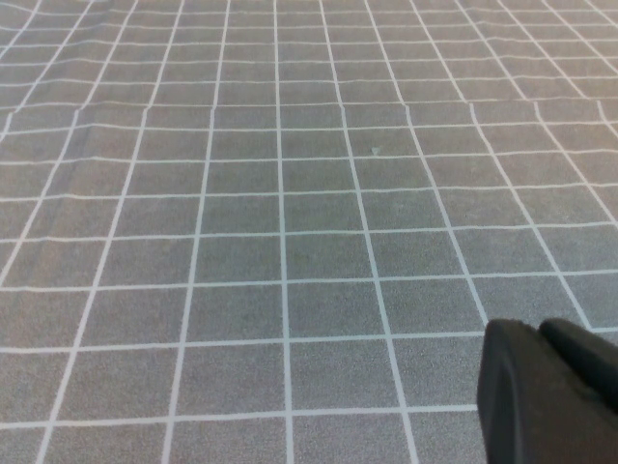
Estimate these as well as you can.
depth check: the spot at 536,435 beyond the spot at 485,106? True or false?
False.
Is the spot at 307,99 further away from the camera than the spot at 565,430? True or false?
True.
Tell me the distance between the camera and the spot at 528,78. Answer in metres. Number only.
0.509
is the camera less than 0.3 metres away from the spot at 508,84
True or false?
False.
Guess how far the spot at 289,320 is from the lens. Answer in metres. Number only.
0.294
